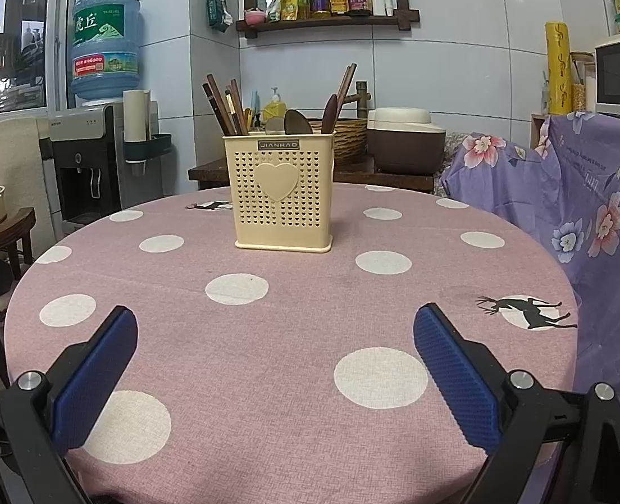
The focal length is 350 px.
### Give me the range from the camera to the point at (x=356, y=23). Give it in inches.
45.1 in

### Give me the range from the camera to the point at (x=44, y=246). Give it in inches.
39.5 in

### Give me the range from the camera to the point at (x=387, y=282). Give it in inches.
15.1 in

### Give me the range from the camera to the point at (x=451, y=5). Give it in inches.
41.4 in

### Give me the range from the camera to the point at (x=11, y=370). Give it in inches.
8.0 in

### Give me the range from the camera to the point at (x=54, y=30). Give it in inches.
33.0 in

